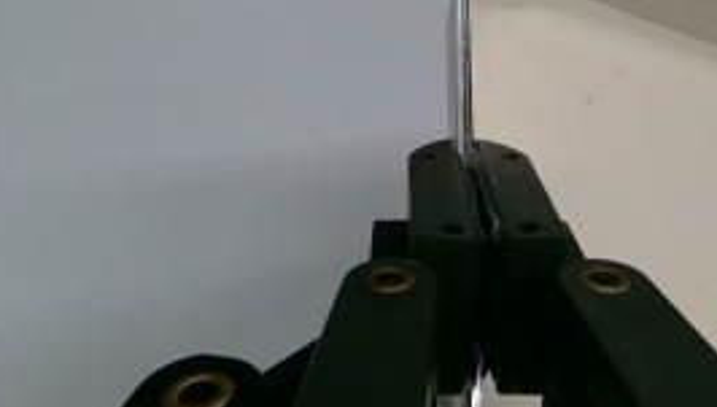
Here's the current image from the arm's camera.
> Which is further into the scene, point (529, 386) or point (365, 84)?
point (365, 84)
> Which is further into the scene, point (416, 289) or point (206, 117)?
point (206, 117)
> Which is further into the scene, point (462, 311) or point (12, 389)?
point (12, 389)
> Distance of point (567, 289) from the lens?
6.9 cm
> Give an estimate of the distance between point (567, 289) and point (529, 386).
1.8 cm
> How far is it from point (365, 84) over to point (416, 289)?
24.0 cm
